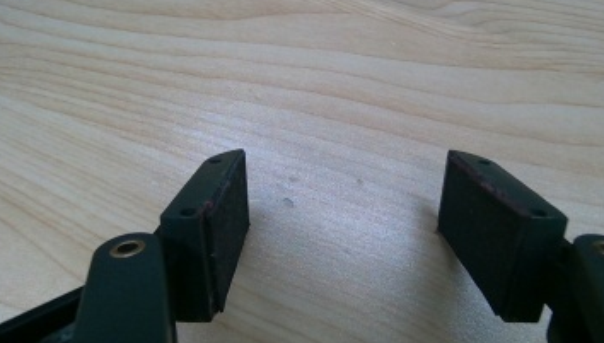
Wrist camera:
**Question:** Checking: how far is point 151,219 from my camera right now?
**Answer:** It's about 11.8 cm away.

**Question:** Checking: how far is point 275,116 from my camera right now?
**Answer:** It's about 13.4 cm away.

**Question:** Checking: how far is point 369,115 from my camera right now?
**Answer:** It's about 13.3 cm away.

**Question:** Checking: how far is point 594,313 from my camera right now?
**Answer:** It's about 5.3 cm away.

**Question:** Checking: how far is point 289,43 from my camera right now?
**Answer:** It's about 15.0 cm away.

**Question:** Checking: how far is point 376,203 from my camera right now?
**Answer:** It's about 11.8 cm away.

